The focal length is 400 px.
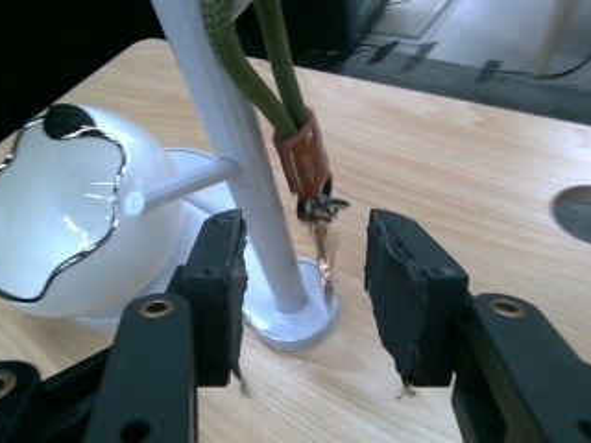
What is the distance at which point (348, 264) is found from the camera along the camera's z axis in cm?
27.2

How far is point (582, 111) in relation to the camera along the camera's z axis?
3.997 feet

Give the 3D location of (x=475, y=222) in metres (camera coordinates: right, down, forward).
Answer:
(0.121, 0.001, 0.277)

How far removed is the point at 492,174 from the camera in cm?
29.9

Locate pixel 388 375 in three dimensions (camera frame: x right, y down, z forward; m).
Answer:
(0.051, 0.085, 0.225)

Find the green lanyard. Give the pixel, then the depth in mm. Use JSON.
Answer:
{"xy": [290, 139], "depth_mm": 157}

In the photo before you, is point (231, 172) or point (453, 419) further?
point (453, 419)

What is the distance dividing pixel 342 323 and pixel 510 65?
58.10 inches

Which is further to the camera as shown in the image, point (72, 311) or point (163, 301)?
point (72, 311)

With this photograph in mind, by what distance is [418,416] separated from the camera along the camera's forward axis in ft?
0.691

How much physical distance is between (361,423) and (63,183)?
25.5cm

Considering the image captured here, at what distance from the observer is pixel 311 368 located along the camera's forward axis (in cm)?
23.4

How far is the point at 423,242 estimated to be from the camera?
0.085m

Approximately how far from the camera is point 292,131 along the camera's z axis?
15.5cm

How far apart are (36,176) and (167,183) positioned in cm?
21.6

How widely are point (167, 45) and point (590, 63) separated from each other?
1.417 m

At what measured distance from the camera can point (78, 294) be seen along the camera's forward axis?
21.2 cm

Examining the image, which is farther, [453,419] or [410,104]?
[410,104]
